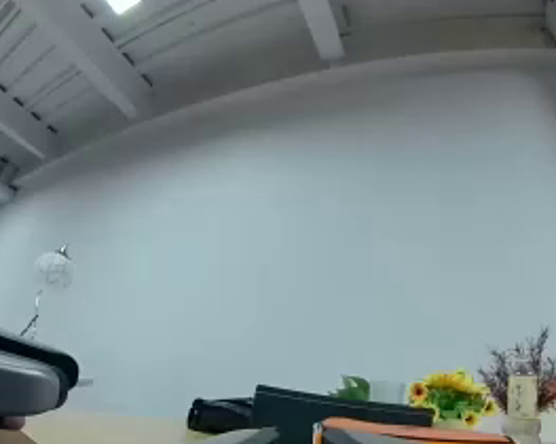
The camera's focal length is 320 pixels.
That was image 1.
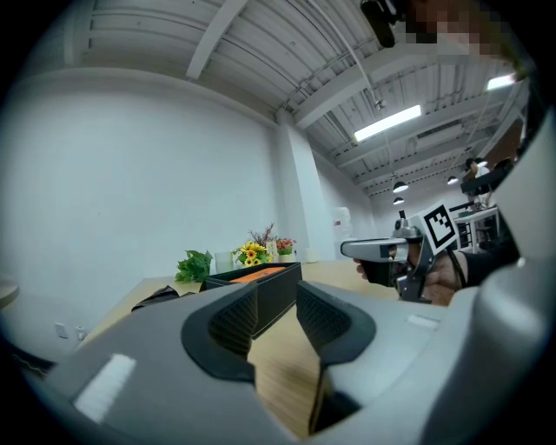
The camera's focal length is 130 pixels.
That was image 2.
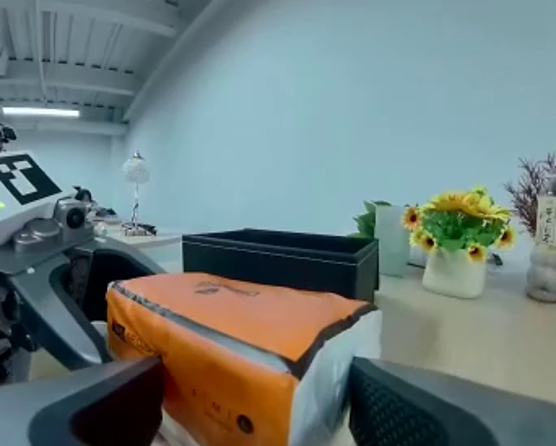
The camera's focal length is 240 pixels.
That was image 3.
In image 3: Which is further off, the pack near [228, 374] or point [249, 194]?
point [249, 194]
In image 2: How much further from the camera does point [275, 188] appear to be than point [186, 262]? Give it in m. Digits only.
0.97
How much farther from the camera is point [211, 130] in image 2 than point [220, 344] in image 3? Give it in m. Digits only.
1.00
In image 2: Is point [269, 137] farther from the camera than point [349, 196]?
no
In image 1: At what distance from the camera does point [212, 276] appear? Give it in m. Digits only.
1.57
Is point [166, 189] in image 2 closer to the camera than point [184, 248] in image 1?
yes
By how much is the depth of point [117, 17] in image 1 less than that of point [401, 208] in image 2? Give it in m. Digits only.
1.93
